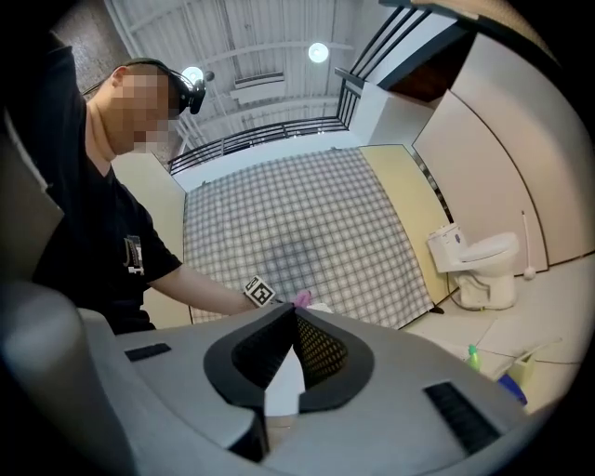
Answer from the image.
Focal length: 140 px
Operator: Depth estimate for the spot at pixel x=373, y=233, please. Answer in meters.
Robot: It's 1.043 m away.
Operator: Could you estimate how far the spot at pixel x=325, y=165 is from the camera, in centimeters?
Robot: Depth: 127.6 cm.
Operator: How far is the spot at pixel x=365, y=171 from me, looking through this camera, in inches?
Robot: Estimated at 49.3 in.
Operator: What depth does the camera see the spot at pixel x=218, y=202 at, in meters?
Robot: It's 1.201 m away.
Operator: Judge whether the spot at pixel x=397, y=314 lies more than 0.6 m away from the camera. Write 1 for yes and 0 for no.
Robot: 1
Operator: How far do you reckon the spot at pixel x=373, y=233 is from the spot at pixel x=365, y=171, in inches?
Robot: I get 26.3 in.
